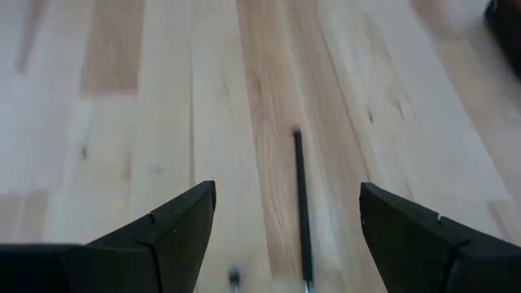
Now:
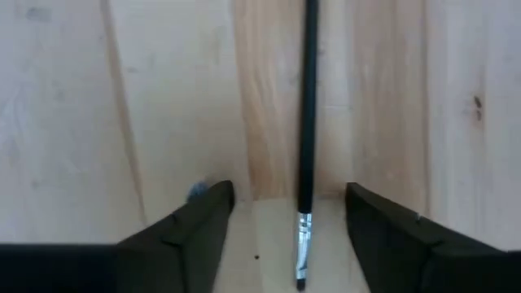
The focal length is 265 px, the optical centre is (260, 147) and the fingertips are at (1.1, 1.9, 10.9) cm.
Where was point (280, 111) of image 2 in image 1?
[286, 214]
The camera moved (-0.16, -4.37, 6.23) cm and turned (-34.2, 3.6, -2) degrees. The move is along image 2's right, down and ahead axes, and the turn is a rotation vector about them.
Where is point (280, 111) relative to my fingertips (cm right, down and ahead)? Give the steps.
Same point in image 1: (286, 214)
Lens distortion: small
With the camera's turn undone = (286, 214) rotated by (34.2, -3.6, 2) degrees = (270, 51)
Disparity in y = 51 - 111 = -60 px
Pixels from centre = 51 - 147 = -96 px
Depth = (focal length × move down - pixels from centre × move ahead) / disparity = (265 × (-4.37) - (-96) × 6.23) / (-60) = (-1158.05 - (-598.08)) / (-60) = -559.97 / (-60) = 9.3 cm
Right of the camera = (x - centre x) × depth / focal length = (280 - 260) × 9.3 / 265 = 0.7 cm
Down from the camera = (y - centre y) × depth / focal length = (111 - 147) × 9.3 / 265 = -1.3 cm
From the fingertips = (right, down, depth) - fingertips = (0.7, -1.3, 9.3) - (1.1, 1.9, 10.9) = (-0.4, -3.2, -1.6) cm
Between the fingers? no
